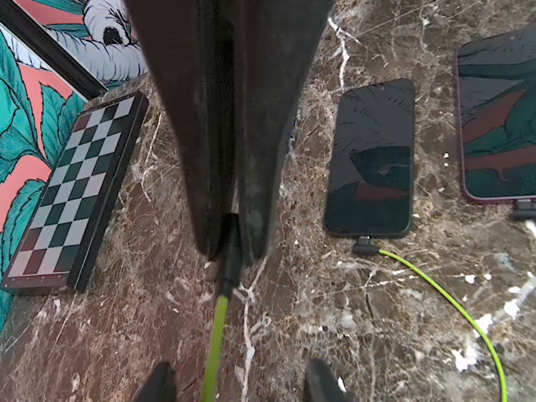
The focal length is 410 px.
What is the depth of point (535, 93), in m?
0.311
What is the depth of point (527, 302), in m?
0.250
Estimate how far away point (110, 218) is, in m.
0.535
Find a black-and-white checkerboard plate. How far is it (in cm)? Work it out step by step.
Pixel: (52, 262)
Endpoints: (39, 292), (131, 95)
Apparent size = sqrt((131 - 39)**2 + (292 - 95)**2) = 217 px
Actual size ~ 28.4 cm
Distance from the camera = focal length * actual size / apparent size = 410 * 28.4 / 217 = 53.7 cm
